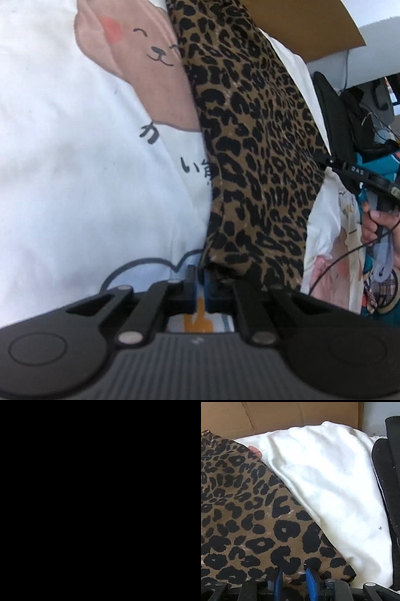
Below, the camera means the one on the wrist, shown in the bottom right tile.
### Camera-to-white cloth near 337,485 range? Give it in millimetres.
220

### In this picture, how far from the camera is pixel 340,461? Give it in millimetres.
243

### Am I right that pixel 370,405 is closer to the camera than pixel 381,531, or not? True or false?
False.

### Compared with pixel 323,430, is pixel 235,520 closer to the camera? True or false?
True.

